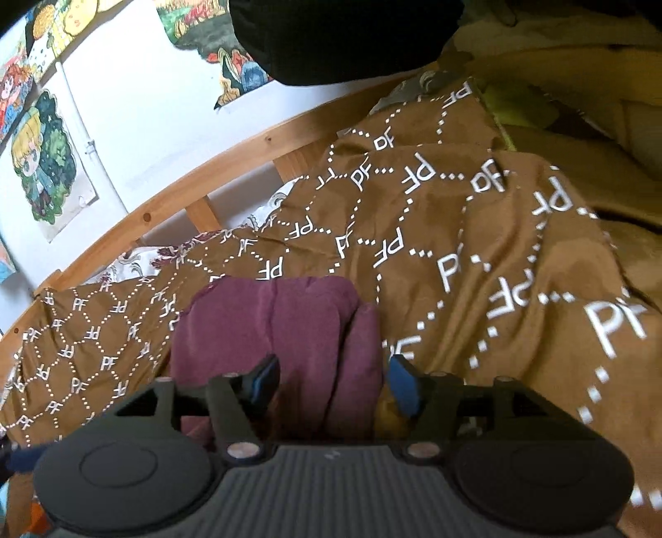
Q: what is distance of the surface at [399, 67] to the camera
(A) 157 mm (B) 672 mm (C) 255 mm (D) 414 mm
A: C
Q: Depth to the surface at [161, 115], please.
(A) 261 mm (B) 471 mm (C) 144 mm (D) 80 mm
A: B
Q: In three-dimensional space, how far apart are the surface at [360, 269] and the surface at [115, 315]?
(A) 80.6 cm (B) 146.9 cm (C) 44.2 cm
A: C
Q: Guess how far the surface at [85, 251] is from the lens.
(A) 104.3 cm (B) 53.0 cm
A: B
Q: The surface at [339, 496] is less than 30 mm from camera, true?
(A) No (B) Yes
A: A
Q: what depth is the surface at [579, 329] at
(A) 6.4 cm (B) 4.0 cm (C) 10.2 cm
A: C
